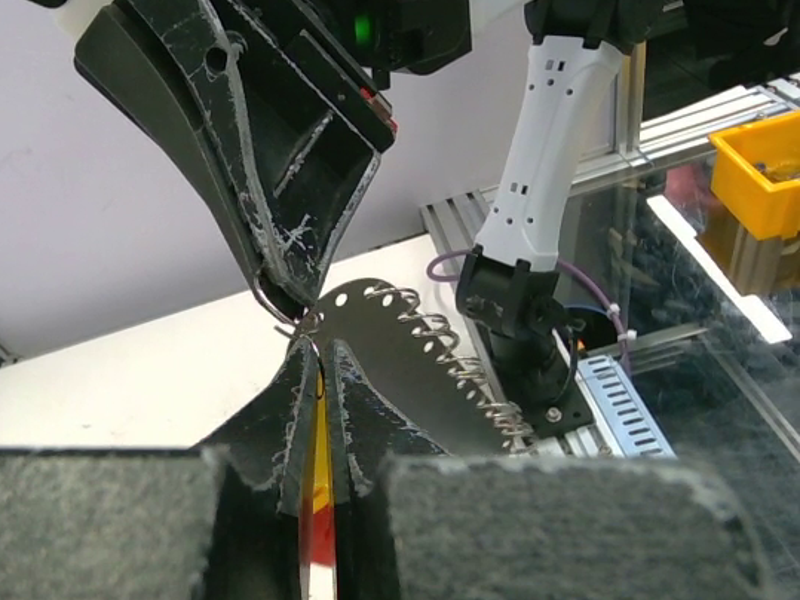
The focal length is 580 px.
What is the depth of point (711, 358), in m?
0.553
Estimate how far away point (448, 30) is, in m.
0.301
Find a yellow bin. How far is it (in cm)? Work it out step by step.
Pixel: (759, 153)
Endpoints: (755, 122), (755, 238)
Apparent size = 238 - 122 = 116 px
True size ≈ 13.3 cm
Depth = focal length × true size / apparent size = 580 × 13.3 / 116 = 66.5 cm
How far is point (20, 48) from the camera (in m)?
0.636
